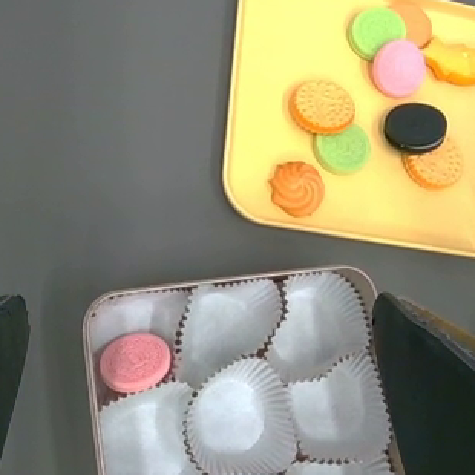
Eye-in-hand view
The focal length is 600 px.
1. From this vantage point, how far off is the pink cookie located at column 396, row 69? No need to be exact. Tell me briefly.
About 46 centimetres from the camera.
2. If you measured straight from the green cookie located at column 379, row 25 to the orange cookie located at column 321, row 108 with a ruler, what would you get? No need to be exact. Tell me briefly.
Close to 10 centimetres.
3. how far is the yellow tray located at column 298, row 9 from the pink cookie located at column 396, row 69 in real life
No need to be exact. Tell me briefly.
About 9 centimetres, straight-line.
